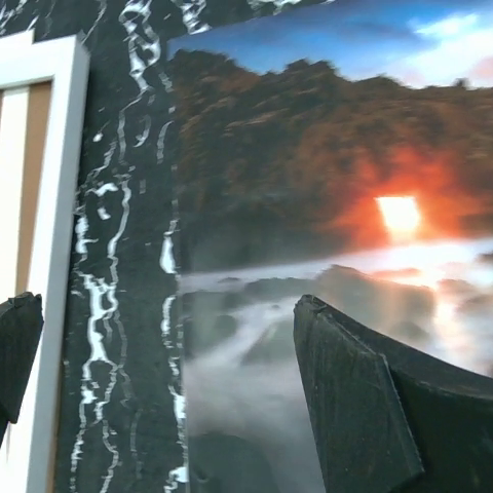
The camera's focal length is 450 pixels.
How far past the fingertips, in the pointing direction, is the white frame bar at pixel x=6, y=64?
29 cm.

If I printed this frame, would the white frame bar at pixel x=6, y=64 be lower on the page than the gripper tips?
No.

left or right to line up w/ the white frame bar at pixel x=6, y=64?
Left.

